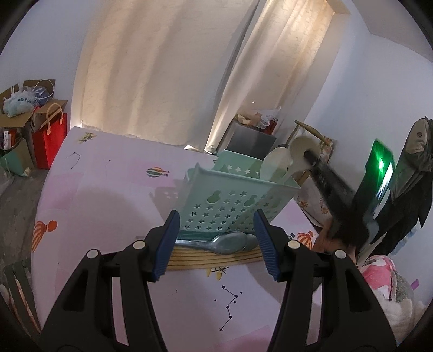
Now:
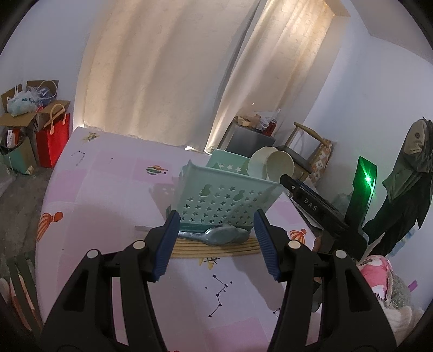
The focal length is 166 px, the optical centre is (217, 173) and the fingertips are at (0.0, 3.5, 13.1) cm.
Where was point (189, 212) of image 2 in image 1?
[195, 220]
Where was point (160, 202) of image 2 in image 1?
[162, 207]
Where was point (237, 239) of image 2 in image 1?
[246, 246]
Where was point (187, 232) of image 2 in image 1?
[193, 241]
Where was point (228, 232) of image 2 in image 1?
[237, 239]
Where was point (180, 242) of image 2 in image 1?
[186, 252]
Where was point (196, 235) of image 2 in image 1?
[202, 244]
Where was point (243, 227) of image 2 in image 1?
[252, 232]
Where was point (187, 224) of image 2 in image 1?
[193, 232]
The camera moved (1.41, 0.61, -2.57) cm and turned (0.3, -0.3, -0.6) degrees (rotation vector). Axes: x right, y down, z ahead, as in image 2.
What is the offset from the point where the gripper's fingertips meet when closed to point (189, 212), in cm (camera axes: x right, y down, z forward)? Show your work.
In image 1: (195, 220)
Lens distortion: small
Corrected for the turn = (195, 220) rotated by (-0.3, 0.3, 0.6) degrees = (195, 221)
Parallax in y = 221 - 212 = 9 px, too small to triangulate
Estimated depth ≈ 24.6 cm
Right of the camera ≈ -4.4 cm
Down from the camera ≈ 6.0 cm
From the fingertips = (right, down, depth) - fingertips = (-4.4, 6.0, 24.6) - (0.0, 3.5, 13.1) = (-4.4, 2.5, 11.5) cm
Is that point where the fingertips would close? no
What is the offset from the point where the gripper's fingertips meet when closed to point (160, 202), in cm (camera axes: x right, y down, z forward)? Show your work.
In image 1: (162, 207)
Lens distortion: small
Corrected for the turn = (162, 207) rotated by (-0.3, 0.3, 0.6) degrees = (163, 207)
Parallax in y = 207 - 202 = 5 px, too small to triangulate
Estimated depth ≈ 31.9 cm
Right of the camera ≈ -11.5 cm
Down from the camera ≈ 6.0 cm
From the fingertips = (right, down, depth) - fingertips = (-11.5, 6.0, 31.9) - (0.0, 3.5, 13.1) = (-11.5, 2.5, 18.8) cm
Is that point where the fingertips would close? no
